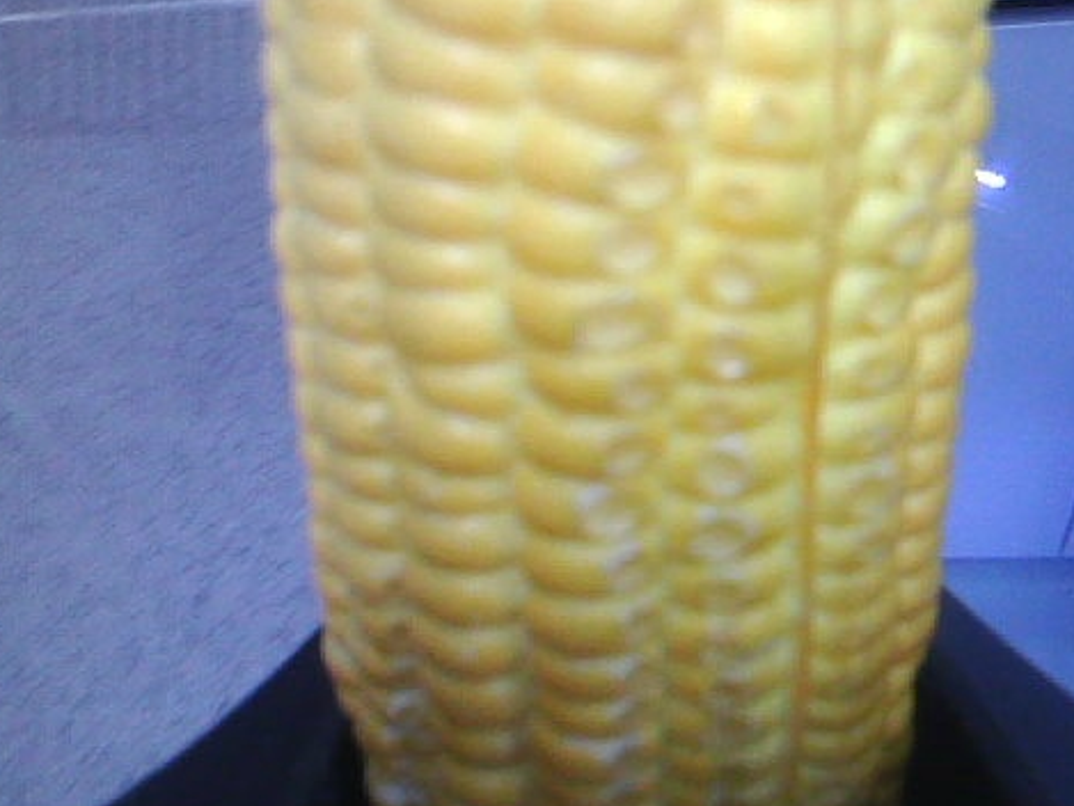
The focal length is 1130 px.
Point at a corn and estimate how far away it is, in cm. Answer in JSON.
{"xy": [628, 120], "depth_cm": 6.7}
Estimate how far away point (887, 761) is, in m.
0.091
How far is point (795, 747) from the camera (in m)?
0.085
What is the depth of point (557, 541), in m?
0.076
